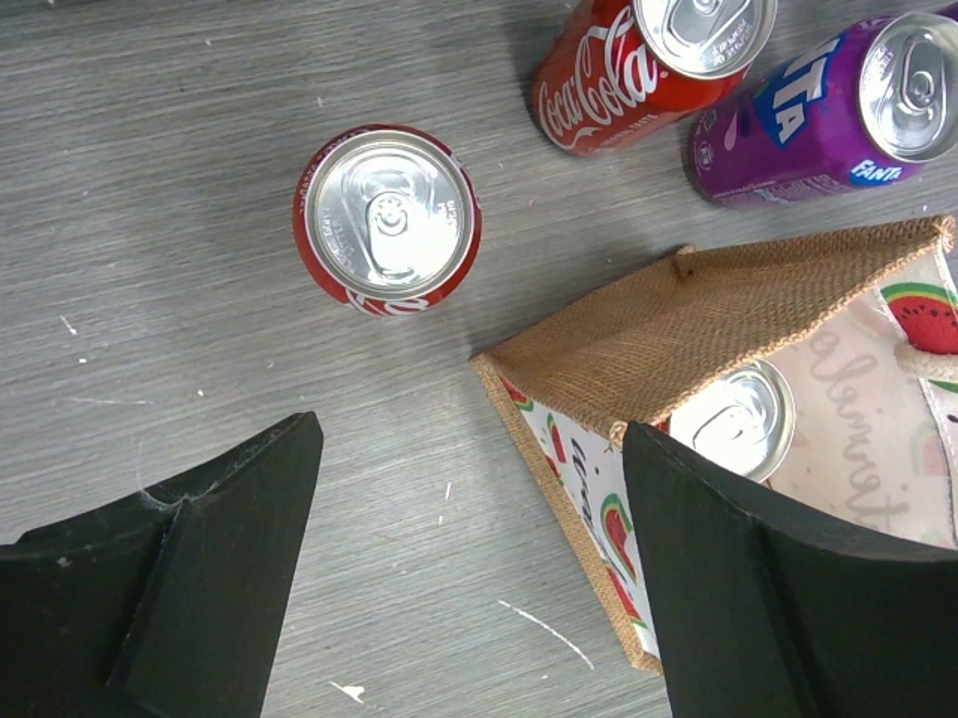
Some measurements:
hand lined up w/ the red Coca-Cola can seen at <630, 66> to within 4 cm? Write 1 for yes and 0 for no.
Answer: 0
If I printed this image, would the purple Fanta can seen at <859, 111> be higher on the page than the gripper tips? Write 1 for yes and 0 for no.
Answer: 1
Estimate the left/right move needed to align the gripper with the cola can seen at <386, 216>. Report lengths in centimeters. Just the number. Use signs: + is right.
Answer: -2.7
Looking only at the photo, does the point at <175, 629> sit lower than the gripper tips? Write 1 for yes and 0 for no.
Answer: 1
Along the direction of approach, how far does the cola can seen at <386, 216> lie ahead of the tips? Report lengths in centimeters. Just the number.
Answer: 7.3
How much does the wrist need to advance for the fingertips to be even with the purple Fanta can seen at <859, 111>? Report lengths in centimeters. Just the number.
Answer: 12.7
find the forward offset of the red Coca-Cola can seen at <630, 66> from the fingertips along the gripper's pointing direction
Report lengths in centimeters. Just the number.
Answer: 12.9
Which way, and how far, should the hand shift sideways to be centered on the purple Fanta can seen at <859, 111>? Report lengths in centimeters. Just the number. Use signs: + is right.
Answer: 14.3
